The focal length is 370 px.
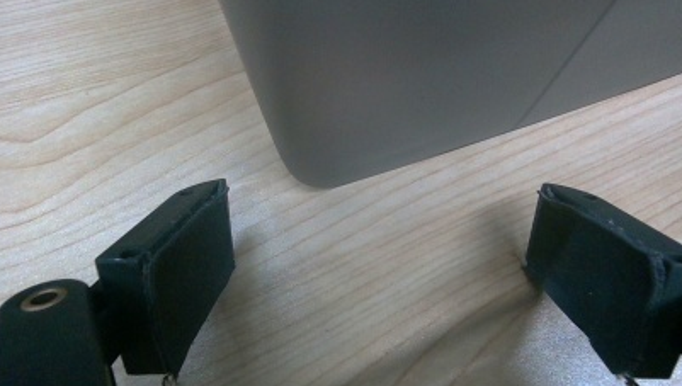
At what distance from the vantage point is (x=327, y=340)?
0.125 metres

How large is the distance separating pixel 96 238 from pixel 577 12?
0.583ft

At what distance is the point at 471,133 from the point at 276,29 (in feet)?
0.324

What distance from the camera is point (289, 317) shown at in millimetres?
128

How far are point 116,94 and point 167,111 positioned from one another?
27mm

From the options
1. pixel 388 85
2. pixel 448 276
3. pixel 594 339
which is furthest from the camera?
pixel 448 276

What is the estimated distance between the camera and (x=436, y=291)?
0.133 meters

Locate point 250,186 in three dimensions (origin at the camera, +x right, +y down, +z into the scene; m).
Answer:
(-0.037, -0.003, 0.150)

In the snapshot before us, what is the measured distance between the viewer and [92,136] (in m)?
0.160

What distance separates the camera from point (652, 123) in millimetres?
167

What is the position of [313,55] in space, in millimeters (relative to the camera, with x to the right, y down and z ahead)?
(-6, -31, 83)

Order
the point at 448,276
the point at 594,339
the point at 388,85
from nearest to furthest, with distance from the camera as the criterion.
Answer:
1. the point at 594,339
2. the point at 388,85
3. the point at 448,276

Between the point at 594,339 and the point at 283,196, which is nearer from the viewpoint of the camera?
the point at 594,339

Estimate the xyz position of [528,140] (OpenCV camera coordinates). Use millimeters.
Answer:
(83, -23, 161)

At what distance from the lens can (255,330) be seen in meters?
0.126

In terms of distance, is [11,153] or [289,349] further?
[11,153]

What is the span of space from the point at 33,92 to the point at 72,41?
34mm

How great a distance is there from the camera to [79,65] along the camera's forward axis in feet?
0.581

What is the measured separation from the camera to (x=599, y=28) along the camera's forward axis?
113 mm

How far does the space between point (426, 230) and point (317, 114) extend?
0.066 m

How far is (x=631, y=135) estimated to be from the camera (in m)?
0.164

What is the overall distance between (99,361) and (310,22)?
2.66 inches
